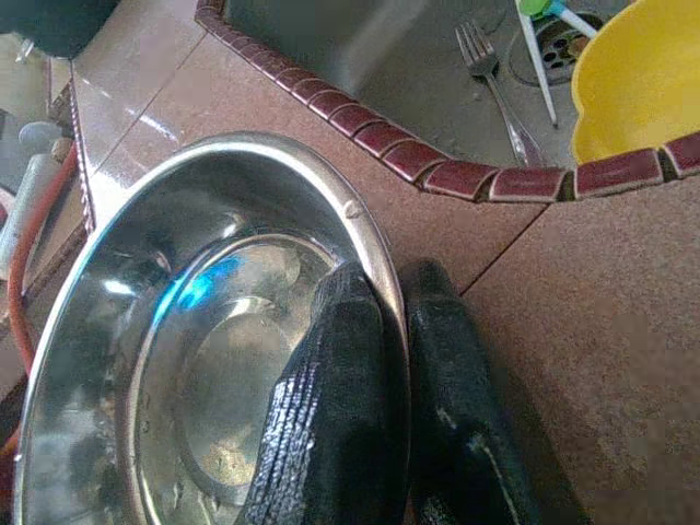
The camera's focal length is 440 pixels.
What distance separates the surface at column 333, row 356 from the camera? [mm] approx. 64 mm
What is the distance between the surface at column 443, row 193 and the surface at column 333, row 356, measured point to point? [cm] approx. 8 cm
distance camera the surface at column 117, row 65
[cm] approx. 45 cm
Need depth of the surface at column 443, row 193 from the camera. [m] approx. 0.13 m
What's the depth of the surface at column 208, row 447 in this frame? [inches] approx. 6 in
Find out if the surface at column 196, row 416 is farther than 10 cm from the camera yep
